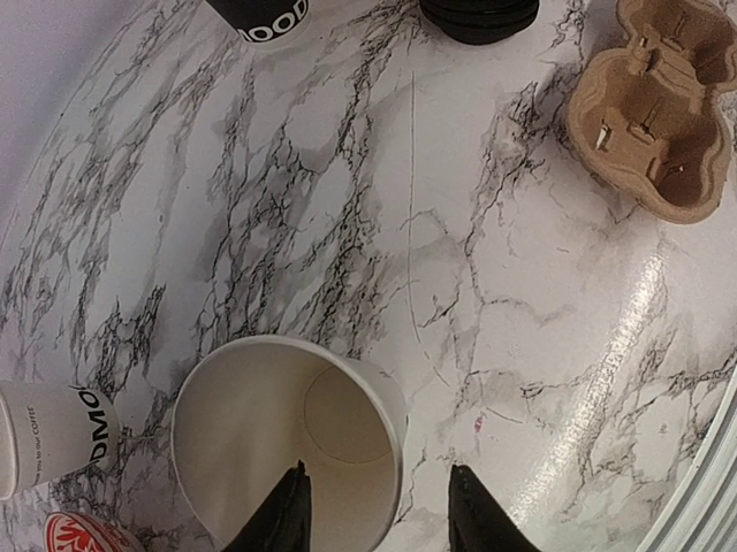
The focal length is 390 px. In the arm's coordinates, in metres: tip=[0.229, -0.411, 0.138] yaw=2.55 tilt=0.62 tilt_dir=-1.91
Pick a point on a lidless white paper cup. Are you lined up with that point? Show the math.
Lidless white paper cup: pixel (278, 437)
Spot straight below the gripper: (419, 412)
Error right in the image ~ -0.065 m
Error up in the image ~ -0.006 m
Image right, in the arm's axes = (cos(yaw), sin(yaw)) = (cos(2.55), sin(2.55)) = (-0.830, 0.558)
Image up, in the arm's axes = (-sin(yaw), cos(yaw)) = (-0.558, -0.830)
Move = error right * image right + error up * image up = -0.065 * (-0.830, 0.558) + (-0.006) * (-0.558, -0.830) = (0.057, -0.031) m
New position = tip + move = (0.229, -0.411) + (0.057, -0.031) = (0.286, -0.442) m
Length of the move = sqrt(0.057**2 + (-0.031)**2) = 0.065 m
Lined up (within 0.02 m)? 0.065 >= 0.02, so no
